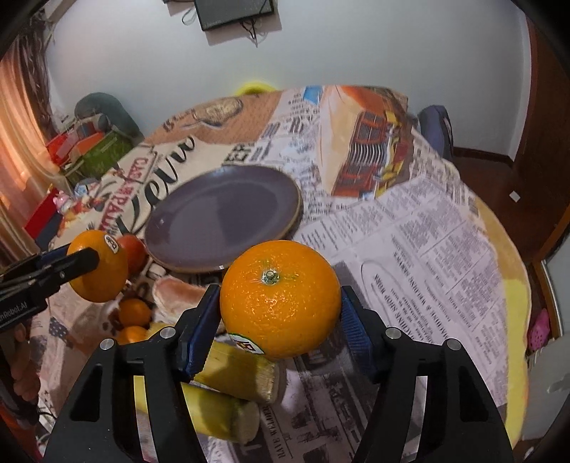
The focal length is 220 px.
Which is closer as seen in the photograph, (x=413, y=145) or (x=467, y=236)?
(x=467, y=236)

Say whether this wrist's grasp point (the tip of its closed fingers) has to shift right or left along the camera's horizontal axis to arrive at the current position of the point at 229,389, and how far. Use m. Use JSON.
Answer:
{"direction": "left", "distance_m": 0.032}

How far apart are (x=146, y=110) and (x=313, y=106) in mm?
1357

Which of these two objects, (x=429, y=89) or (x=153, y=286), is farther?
(x=429, y=89)

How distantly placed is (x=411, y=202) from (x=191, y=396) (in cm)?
28.1

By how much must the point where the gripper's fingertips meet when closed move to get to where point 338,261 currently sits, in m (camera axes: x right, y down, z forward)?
(0.054, -0.013, 0.067)

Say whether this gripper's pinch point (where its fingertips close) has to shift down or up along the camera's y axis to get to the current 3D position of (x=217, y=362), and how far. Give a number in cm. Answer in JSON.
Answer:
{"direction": "down", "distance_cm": 4.4}

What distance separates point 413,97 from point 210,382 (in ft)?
5.001

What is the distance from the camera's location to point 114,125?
1.069 m

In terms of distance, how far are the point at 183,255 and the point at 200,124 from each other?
36.4cm

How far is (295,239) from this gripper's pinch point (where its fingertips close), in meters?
0.098

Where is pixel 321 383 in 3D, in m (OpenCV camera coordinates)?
(0.031, 0.107, 0.131)

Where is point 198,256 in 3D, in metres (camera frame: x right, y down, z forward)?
(-0.081, 0.021, 0.212)

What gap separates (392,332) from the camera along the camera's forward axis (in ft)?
0.235

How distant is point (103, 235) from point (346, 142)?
0.347 meters

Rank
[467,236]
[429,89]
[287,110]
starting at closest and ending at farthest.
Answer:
[467,236] < [287,110] < [429,89]

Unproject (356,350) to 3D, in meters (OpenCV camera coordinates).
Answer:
(0.032, 0.046, 0.076)

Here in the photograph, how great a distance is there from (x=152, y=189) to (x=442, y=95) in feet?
5.198

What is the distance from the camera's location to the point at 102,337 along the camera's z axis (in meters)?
0.162

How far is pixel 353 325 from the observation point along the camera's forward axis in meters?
0.086

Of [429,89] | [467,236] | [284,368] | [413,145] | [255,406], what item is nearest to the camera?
[255,406]

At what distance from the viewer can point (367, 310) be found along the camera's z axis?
3.42 inches

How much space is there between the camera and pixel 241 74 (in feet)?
3.266

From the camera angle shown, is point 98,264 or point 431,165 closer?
point 98,264

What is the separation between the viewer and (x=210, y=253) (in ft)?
0.713

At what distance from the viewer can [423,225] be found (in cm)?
19.8

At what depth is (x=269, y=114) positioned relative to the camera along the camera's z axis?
448 mm
